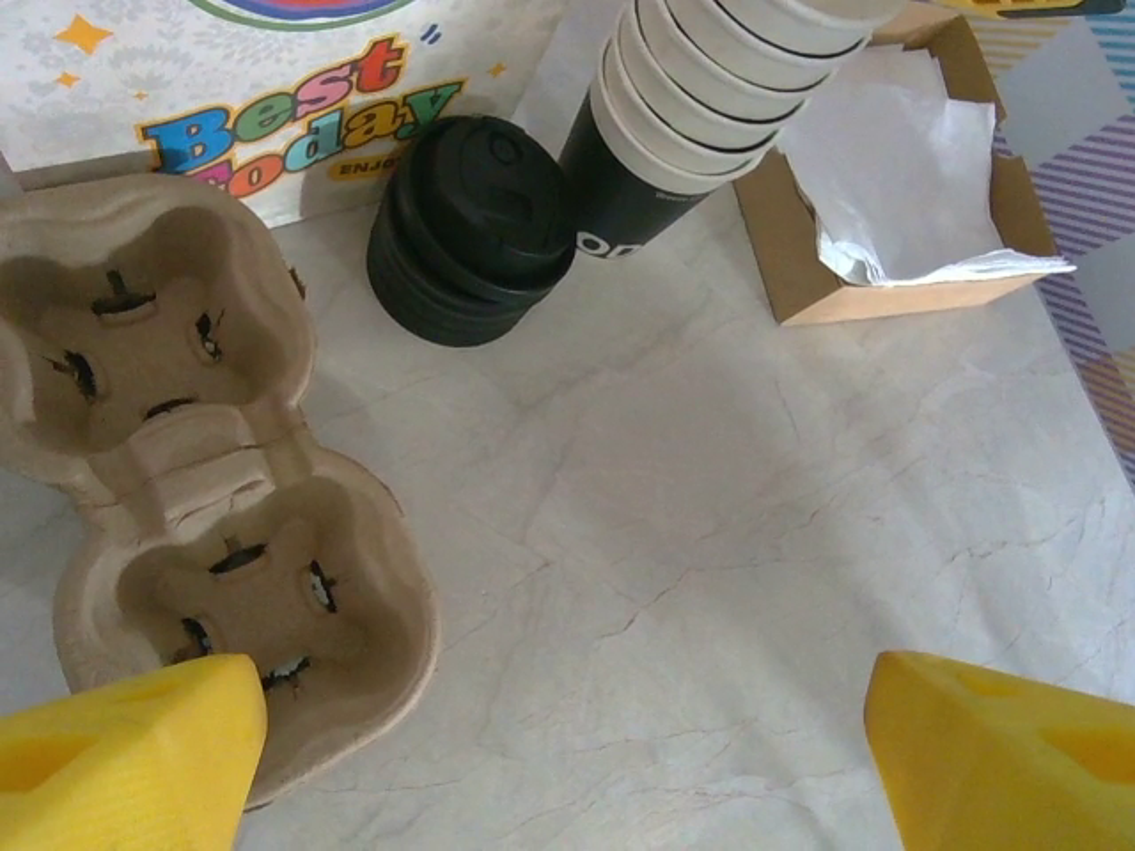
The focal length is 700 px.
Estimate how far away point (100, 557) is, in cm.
21.6
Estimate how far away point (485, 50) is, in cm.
29.0
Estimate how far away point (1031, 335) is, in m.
0.54
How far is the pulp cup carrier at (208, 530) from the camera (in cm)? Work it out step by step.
Physical size ≈ 21.3 cm
Opposite edges: (74, 186), (304, 775)
Apparent size = √((304 - 74)² + (775 - 186)²) = 632 px
Distance = focal length · physical size / apparent size = 700 · 21.3 / 632 = 23.6 cm
